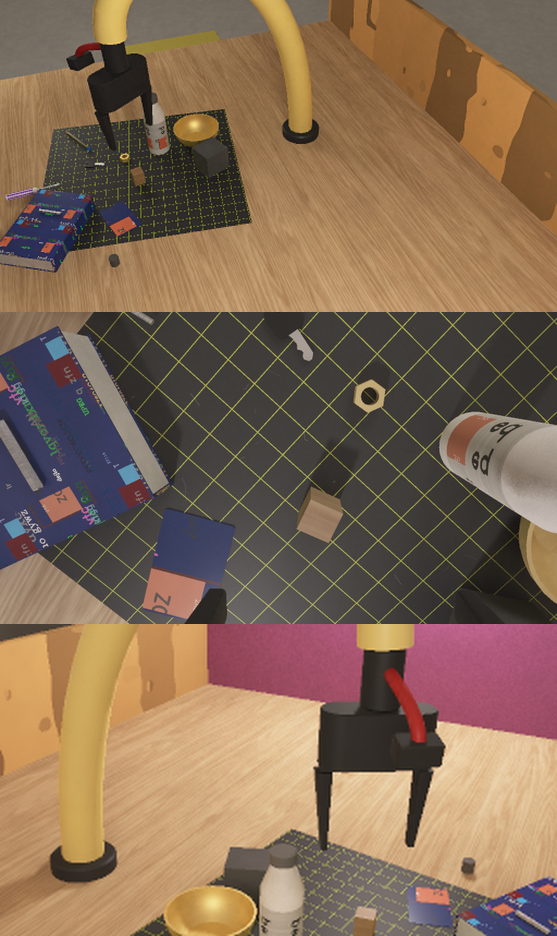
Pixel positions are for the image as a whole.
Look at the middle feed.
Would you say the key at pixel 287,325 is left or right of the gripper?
left

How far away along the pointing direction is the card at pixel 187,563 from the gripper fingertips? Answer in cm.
about 11.9 cm

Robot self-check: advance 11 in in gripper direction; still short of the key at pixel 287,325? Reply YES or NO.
NO

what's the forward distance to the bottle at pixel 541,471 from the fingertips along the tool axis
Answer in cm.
about 1.3 cm

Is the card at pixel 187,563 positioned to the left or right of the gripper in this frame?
left

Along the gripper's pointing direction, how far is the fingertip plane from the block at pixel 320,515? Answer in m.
about 0.091 m

